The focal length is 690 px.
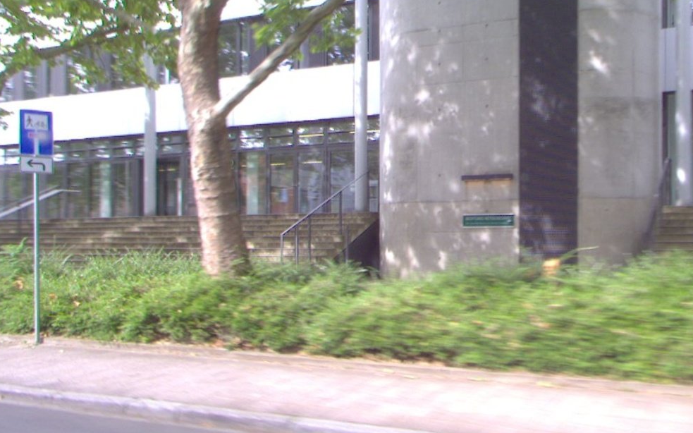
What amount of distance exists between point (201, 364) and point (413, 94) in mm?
9851

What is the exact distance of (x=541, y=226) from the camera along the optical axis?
15043mm

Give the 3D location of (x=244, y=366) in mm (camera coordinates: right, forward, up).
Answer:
(-1179, 8538, -1716)

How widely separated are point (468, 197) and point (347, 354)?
8389 mm

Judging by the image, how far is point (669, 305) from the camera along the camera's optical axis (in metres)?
7.10

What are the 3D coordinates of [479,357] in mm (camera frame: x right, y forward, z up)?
(1435, 7349, -1477)

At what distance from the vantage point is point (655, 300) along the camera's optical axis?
730 cm

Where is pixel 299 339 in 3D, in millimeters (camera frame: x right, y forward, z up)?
(-568, 9024, -1513)

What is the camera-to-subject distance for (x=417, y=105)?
658 inches

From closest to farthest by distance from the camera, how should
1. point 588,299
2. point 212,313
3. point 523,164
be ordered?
point 588,299, point 212,313, point 523,164

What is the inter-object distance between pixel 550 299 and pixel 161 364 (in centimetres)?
474

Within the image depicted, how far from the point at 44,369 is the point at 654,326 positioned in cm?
703

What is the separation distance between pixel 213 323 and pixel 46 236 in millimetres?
15120

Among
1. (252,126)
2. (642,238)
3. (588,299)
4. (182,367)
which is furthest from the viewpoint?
(252,126)

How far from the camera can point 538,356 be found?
6.99 meters

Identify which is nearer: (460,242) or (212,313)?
(212,313)

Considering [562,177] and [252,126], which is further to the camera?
[252,126]

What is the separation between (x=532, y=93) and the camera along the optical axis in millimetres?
15207

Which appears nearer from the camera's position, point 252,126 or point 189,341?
point 189,341

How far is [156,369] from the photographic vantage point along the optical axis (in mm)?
8563

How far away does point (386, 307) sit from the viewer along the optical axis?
8.51 m

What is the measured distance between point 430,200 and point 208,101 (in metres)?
7.64

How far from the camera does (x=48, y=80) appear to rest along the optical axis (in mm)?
31616
